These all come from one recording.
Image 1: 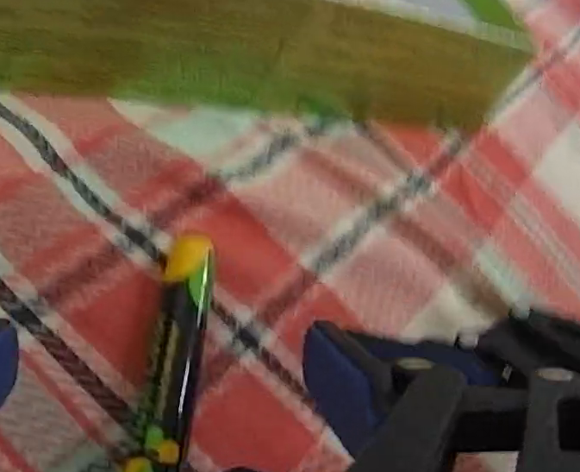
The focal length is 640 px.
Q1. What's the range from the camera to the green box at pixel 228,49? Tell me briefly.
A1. Estimated at 23.4 cm.

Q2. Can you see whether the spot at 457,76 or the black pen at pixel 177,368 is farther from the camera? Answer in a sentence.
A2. I'd go with the spot at 457,76.

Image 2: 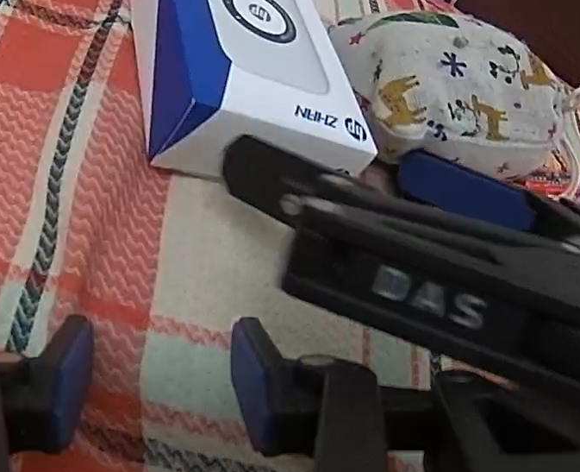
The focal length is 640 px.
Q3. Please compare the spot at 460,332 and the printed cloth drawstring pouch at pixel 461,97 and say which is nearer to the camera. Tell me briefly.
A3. Looks like the spot at 460,332.

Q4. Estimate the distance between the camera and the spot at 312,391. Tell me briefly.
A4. Looks like 10.6 cm.

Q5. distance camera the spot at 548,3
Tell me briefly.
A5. Maybe 47.4 cm.

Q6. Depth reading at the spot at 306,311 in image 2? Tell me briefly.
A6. About 20.6 cm.

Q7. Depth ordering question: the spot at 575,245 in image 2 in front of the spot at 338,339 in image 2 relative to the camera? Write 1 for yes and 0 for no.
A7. 1

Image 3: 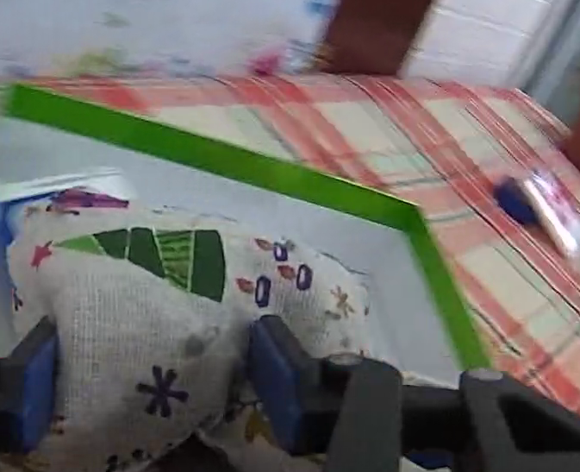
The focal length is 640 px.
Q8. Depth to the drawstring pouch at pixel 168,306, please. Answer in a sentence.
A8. The depth is 13.6 cm.

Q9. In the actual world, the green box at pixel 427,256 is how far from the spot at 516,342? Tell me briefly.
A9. Best guess: 14.1 cm.

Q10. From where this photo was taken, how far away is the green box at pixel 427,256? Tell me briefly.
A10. 40.5 cm from the camera.

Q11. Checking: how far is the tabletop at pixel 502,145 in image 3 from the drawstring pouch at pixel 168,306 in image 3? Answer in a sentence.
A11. That's roughly 75.2 cm.

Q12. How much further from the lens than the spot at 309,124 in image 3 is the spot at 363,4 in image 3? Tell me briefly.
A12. Roughly 8.9 cm.

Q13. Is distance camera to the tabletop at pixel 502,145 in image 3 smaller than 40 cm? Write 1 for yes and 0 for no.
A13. 0

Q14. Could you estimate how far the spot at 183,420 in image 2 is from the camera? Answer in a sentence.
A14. The camera is 16.1 cm from the spot at 183,420 in image 2.

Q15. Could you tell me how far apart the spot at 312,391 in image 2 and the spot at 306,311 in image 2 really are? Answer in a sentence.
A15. I'd say 10.0 cm.

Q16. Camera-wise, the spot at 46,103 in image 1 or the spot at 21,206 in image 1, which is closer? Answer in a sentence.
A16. The spot at 21,206 in image 1 sits closer.

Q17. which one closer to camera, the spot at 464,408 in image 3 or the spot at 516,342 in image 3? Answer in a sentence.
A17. The spot at 464,408 in image 3 is closer.

